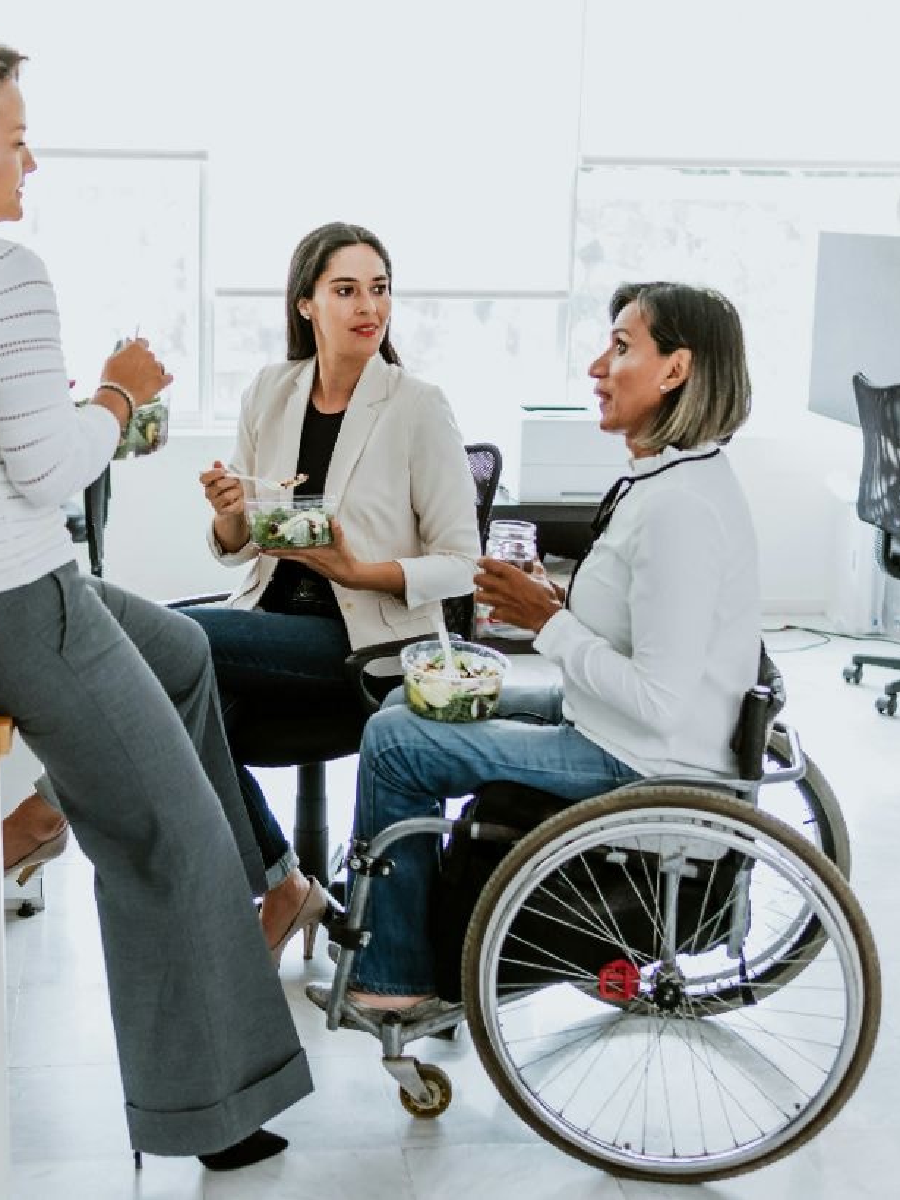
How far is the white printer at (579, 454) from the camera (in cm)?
546.1
